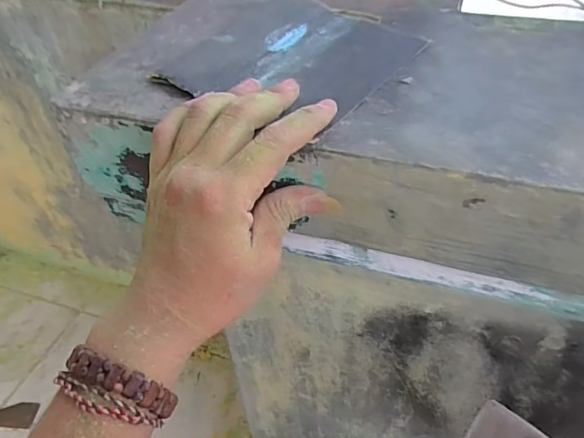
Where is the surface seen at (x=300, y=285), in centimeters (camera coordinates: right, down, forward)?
(0.7, 5.6, 39.6)

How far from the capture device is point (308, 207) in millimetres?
261

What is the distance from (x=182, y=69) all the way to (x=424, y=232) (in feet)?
0.583

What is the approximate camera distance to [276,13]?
1.155 feet

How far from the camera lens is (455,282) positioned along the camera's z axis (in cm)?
28.3

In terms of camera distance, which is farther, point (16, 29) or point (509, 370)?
point (16, 29)

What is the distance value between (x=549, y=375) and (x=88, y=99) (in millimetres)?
393

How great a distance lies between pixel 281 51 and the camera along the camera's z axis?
12.59 inches

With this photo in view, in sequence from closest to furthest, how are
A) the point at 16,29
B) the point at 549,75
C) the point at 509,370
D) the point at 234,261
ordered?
the point at 234,261 → the point at 549,75 → the point at 509,370 → the point at 16,29

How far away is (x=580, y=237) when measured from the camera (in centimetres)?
22.4

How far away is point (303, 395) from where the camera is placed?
53.1 cm

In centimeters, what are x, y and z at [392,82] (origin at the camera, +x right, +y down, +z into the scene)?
(6.2, -8.4, 28.9)

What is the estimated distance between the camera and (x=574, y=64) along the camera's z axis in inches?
11.51

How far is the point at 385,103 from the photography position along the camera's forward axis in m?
0.271

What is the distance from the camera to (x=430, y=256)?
269 millimetres

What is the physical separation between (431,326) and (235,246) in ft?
0.732

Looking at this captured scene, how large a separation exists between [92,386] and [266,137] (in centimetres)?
14.0

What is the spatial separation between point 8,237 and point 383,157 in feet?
4.940

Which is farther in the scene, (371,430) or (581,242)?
(371,430)

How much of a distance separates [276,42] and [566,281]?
0.235m

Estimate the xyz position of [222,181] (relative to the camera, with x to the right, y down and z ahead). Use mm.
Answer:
(-32, -18, 219)

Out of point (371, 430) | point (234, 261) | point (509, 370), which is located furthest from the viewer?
point (371, 430)

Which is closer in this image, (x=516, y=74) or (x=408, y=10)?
(x=516, y=74)
